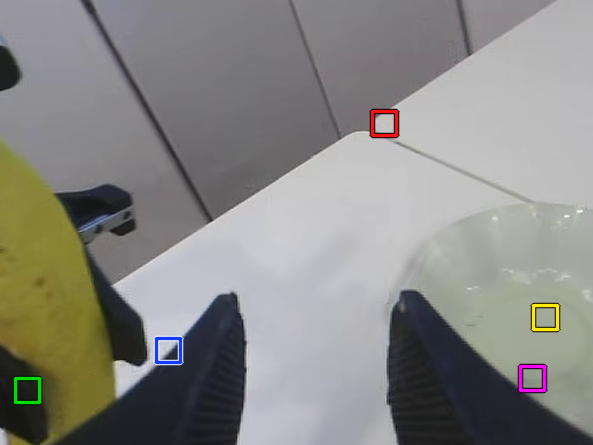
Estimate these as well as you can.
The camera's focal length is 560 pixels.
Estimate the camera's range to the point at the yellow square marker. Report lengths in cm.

That's 48.3 centimeters.

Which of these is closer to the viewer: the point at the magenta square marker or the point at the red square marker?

The point at the magenta square marker is nearer.

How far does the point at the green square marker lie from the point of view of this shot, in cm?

20.9 centimeters, roughly.

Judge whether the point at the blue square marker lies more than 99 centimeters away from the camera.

nope

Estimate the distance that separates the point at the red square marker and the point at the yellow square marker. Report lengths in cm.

Estimated: 44.7 centimeters.

